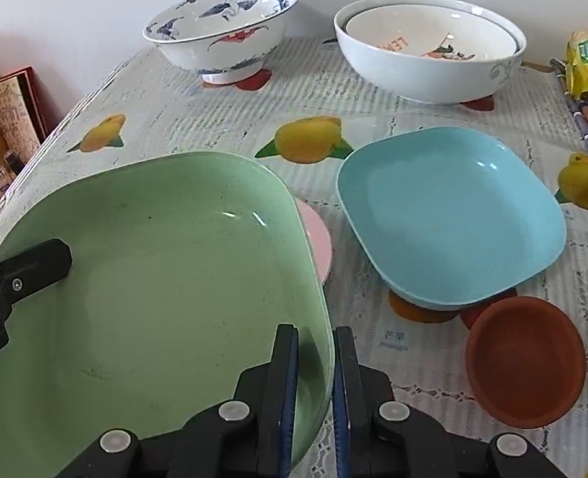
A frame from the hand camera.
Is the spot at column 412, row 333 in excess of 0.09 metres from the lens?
yes
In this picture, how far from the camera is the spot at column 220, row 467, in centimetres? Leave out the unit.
6.1
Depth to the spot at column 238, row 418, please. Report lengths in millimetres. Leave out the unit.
73
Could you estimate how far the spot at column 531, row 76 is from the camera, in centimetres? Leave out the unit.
36.7
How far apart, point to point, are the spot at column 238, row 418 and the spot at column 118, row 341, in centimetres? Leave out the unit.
9.6
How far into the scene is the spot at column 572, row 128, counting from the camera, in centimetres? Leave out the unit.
30.2
